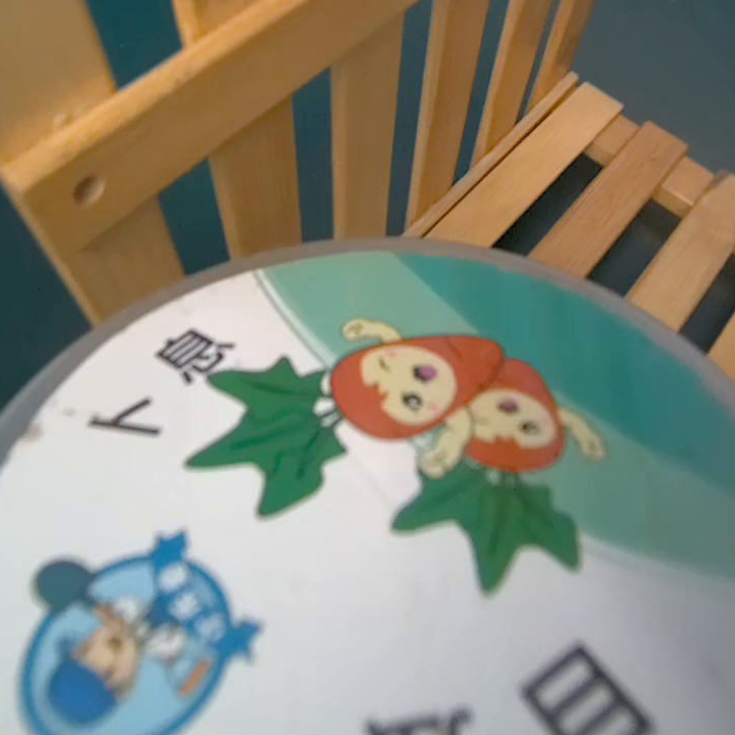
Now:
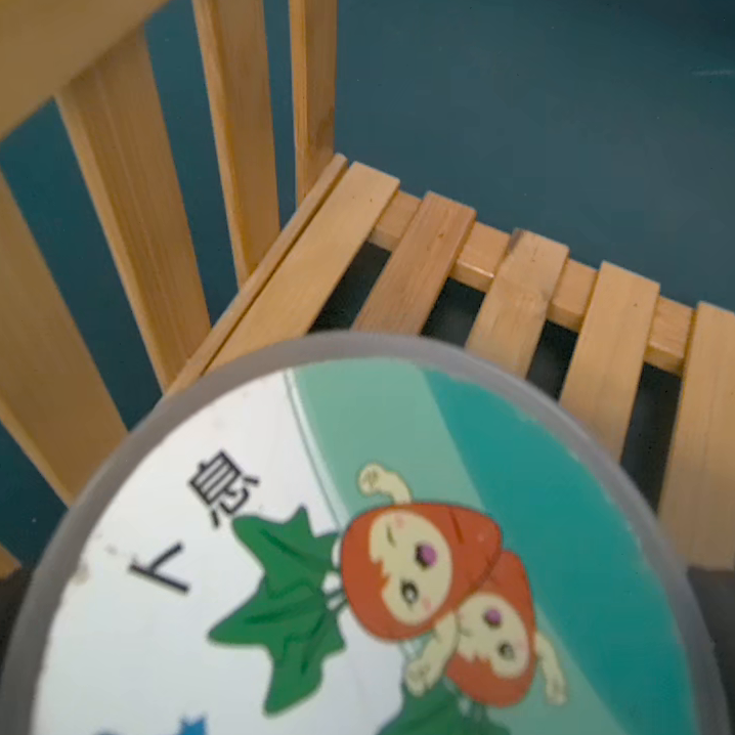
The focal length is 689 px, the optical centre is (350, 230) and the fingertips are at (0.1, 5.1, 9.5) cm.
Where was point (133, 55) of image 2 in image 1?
out of view
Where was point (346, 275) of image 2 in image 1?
[560, 177]
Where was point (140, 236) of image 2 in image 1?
[444, 99]
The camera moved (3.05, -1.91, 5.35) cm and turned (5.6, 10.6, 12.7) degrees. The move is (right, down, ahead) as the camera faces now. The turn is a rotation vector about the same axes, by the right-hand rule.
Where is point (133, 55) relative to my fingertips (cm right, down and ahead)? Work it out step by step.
Match in image 1: out of view, so can't triangulate
Estimated depth ~ 13.2 cm
Right of the camera ~ -4.2 cm
Down from the camera ~ -3.1 cm
Offset = (right, down, depth) - fingertips = (-4.2, -3.1, 13.2) - (0.1, 5.1, 9.5) = (-4.3, -8.2, 3.7) cm
Would the fingertips close on that exact spot? no
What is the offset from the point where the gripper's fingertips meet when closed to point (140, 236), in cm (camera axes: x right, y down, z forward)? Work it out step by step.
Match in image 1: (444, 99)
Lens distortion: small
With the camera's turn undone = (444, 99) rotated by (-5.6, -10.6, -12.7) degrees = (293, 165)
Parallax in x = 293 - 140 = 153 px
Pixels from centre = 293 - 350 = -57 px
Depth = (focal length * move right - pixels from centre * move ahead) / parallax = (689 * 3.05 - (-57) * 5.35) / 153 = (2101.45 - (-304.95)) / 153 = 2406.4 / 153 = 15.7 cm
Right of the camera = (x - centre x) * depth / focal length = (140 - 350) * 15.7 / 689 = -4.8 cm
Down from the camera = (y - centre y) * depth / focal length = (236 - 230) * 15.7 / 689 = 0.1 cm
Offset = (right, down, depth) - fingertips = (-4.8, 0.1, 15.7) - (0.1, 5.1, 9.5) = (-4.9, -5.0, 6.2) cm
Would the fingertips close on that exact spot? no
